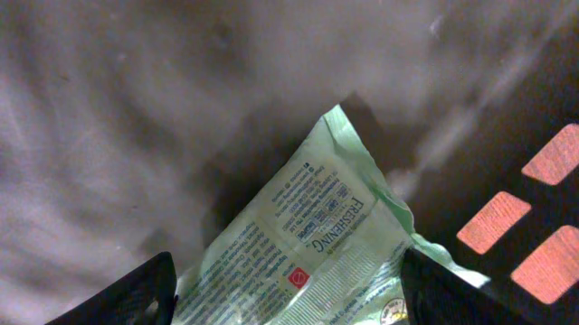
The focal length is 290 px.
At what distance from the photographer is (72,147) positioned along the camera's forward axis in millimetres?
88

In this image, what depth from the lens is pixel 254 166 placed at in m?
0.10

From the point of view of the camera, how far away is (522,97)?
12.2 centimetres

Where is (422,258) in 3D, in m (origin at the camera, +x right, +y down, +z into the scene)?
(0.039, 0.028, 0.086)

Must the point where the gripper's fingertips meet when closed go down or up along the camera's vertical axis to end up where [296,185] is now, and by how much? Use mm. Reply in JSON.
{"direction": "up", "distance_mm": 27}

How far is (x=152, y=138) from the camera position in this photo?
93 millimetres

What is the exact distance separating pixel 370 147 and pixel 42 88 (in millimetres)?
106

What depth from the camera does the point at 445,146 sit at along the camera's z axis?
0.12 m

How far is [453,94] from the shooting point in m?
0.11

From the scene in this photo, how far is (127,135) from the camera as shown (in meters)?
0.09

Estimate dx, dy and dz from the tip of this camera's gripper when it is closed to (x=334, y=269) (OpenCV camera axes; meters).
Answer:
(0.014, -0.002, -0.007)

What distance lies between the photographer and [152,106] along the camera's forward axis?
0.09 metres

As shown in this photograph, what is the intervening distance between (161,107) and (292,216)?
0.172 ft

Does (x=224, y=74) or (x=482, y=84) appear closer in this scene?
(x=224, y=74)

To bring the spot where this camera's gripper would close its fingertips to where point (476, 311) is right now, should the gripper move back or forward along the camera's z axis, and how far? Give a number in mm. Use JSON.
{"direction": "back", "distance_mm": 33}

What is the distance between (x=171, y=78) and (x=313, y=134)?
0.155 ft

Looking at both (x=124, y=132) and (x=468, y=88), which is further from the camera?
(x=468, y=88)

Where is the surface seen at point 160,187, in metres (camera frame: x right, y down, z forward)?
(-0.044, 0.008, 0.099)

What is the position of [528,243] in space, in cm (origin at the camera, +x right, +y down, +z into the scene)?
(8.4, 2.8, 10.2)

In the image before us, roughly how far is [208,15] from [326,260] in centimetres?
8.0

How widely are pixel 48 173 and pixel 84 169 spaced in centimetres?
1.0

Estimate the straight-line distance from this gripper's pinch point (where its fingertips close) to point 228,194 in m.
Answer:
0.03

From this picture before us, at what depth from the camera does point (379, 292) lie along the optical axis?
90 mm

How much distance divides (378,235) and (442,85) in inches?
2.55

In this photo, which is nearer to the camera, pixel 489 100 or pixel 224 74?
pixel 224 74
